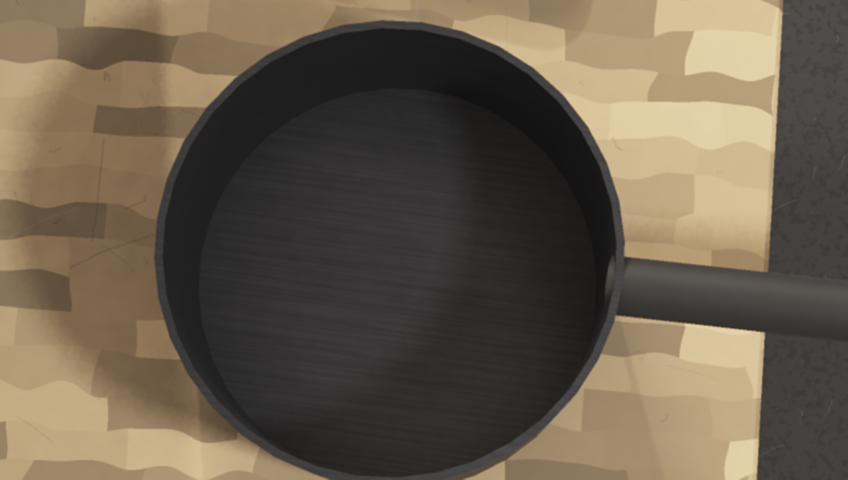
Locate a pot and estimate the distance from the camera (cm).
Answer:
(415, 256), 93.4 cm

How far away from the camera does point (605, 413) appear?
92.7cm

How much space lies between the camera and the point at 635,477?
0.92 m

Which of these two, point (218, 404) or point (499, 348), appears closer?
point (218, 404)

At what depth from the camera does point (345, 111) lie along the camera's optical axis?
944 mm

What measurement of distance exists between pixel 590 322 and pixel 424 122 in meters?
0.10

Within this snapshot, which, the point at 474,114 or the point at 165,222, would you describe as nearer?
the point at 165,222

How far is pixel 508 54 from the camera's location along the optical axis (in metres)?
0.85

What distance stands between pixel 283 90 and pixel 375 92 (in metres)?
0.06

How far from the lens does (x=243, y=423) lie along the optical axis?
0.85 meters

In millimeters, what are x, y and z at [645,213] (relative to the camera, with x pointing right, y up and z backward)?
(89, 11, -939)

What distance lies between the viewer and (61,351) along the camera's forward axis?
936mm

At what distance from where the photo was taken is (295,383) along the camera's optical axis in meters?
0.93

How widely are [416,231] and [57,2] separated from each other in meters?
0.18

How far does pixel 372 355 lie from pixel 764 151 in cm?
17.8

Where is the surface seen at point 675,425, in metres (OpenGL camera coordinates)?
(0.100, -0.074, -0.926)

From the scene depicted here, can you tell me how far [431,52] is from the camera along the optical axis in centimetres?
88.4
